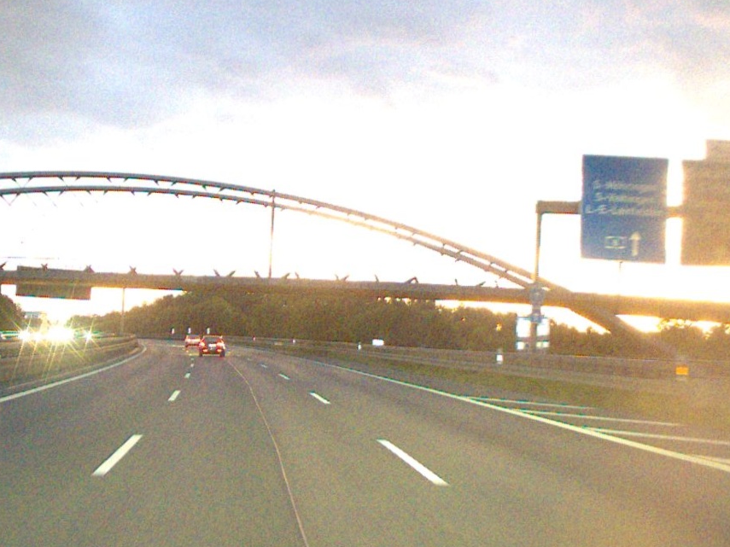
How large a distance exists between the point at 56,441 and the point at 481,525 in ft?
32.2

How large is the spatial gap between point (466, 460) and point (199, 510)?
5976 millimetres

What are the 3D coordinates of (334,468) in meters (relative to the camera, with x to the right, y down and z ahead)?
(-0.36, 2.20, 16.27)

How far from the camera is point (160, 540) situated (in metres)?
10.3

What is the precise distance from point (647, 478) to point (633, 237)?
50.2m

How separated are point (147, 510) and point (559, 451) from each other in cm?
827

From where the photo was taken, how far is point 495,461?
17.5 metres

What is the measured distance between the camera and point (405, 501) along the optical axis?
13.1 metres

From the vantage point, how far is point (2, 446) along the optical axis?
1858 centimetres

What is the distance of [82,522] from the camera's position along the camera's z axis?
1132cm

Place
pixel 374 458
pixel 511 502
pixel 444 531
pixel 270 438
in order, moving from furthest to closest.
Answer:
pixel 270 438 → pixel 374 458 → pixel 511 502 → pixel 444 531

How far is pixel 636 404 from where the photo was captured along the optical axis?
31533 millimetres

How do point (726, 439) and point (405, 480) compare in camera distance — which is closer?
point (405, 480)

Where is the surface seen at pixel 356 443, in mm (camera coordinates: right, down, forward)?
(-128, 2356, 19971)

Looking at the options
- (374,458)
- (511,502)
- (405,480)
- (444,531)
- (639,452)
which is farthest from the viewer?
(639,452)

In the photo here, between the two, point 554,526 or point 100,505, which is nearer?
point 554,526

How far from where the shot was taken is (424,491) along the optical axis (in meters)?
14.0

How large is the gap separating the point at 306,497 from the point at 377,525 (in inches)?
80.7

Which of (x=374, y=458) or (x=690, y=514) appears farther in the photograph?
(x=374, y=458)

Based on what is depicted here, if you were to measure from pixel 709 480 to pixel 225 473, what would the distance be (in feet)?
17.7

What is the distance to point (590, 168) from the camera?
64.9 m

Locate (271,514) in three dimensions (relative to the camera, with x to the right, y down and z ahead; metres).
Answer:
(-0.82, 2.01, 11.91)

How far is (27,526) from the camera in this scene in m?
10.9
